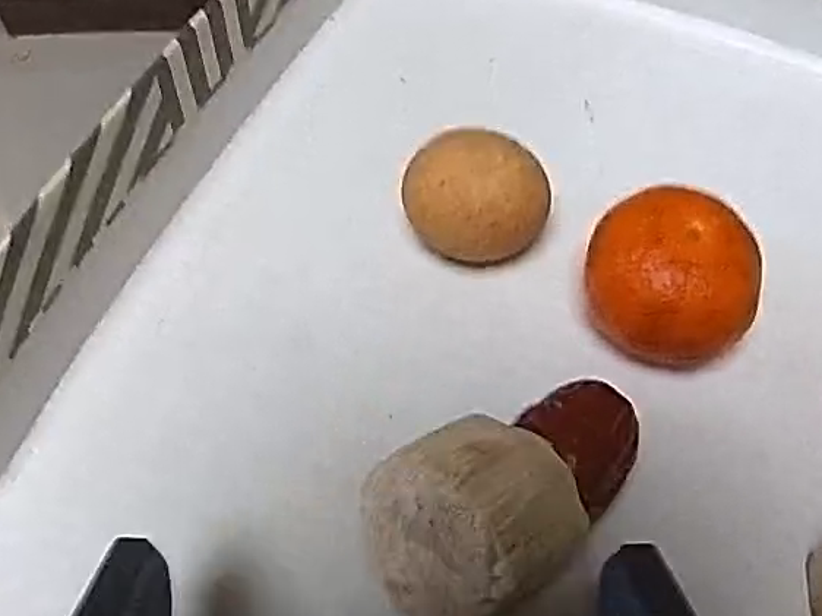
Q1. Which way could the mandarin at (672,274) slide in the image and risk hitting the tan round fruit at (477,193), right or left?
A1. Left.

Q2. Which has less clearance from the photo's top edge, the pale sugarcane chunk at (474,542) or the mandarin at (672,274)?
A2. The mandarin.

Q3. Which way in the image should the tan round fruit at (477,193) be dragged so it ends up nearer the mandarin at (672,274), left or right?
A3. Right.

Q4. Sweeping your eyes across from the left edge, would the dark red date at (591,425) be seen before or after the midpoint?
A4. After.

